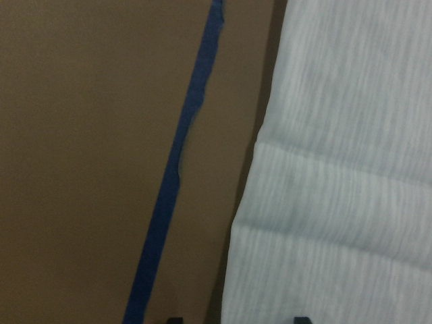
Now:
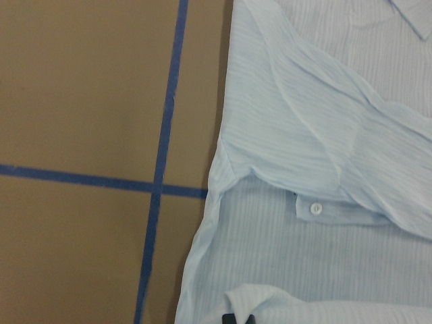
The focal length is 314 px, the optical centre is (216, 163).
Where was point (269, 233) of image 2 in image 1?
out of view
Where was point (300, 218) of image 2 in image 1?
out of view
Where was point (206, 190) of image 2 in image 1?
out of view
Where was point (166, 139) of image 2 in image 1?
out of view
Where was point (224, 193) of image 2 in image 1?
out of view
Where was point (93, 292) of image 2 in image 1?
out of view
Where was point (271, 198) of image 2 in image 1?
out of view
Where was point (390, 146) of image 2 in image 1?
out of view
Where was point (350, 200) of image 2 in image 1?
out of view
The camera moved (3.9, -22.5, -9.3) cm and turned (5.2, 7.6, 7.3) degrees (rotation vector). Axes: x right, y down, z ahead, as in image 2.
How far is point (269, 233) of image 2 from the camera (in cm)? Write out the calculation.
In image 1: out of view, so can't triangulate
Estimated depth ~ 30.5 cm
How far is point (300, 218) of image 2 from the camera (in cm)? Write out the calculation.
In image 1: out of view, so can't triangulate
Estimated depth ~ 31.3 cm
